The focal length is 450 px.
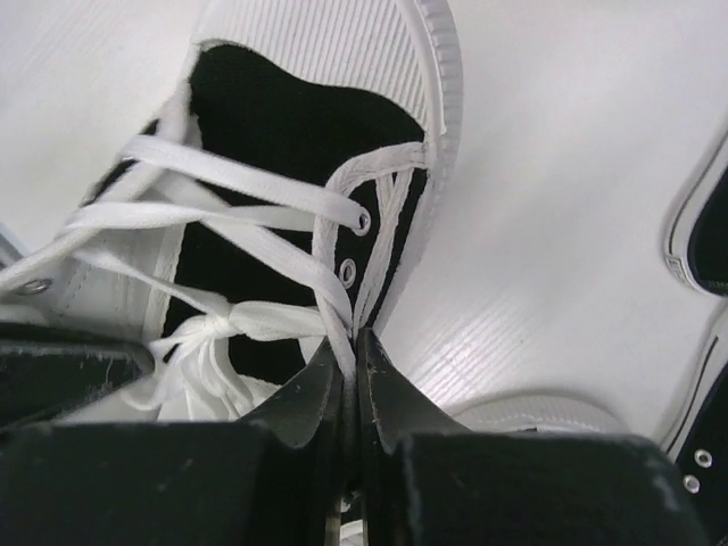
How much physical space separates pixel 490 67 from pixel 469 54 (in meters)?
0.017

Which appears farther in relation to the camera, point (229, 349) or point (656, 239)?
point (656, 239)

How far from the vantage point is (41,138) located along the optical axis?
0.336 meters

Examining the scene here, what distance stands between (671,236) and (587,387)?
114 millimetres

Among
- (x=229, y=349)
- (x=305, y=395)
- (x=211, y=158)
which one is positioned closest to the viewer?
(x=305, y=395)

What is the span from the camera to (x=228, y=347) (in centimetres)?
14.1

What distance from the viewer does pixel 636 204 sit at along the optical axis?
295mm

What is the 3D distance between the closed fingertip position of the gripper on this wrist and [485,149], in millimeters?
206

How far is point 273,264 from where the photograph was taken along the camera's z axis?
0.381 ft

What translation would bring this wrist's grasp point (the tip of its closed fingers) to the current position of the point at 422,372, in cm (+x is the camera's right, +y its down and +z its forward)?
(4.6, 4.8, 17.0)

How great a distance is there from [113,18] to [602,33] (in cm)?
34.3

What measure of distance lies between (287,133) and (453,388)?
240 mm

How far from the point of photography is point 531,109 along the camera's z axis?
29.7cm

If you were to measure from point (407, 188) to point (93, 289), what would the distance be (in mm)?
98

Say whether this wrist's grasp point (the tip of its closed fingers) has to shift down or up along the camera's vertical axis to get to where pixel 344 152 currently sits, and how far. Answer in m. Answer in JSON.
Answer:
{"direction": "up", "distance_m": 0.056}

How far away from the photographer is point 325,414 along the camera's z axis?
7.9 cm

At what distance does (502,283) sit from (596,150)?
0.108 metres

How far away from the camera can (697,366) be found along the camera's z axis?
0.297 metres

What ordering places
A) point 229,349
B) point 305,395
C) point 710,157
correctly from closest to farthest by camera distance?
point 305,395 → point 229,349 → point 710,157

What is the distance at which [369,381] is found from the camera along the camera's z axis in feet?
0.316

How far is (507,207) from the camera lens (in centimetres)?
30.4

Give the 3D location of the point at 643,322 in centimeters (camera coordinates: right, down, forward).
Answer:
(19.0, 3.1, 30.0)

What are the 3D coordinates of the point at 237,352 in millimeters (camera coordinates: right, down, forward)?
(-40, 24, 142)

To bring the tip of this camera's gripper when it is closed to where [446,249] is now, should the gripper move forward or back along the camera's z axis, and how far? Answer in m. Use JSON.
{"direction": "forward", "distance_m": 0.162}

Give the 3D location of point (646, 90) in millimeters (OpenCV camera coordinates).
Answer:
(186, -122, 289)

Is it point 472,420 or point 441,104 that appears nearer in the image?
point 441,104

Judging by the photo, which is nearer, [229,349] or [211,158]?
[211,158]
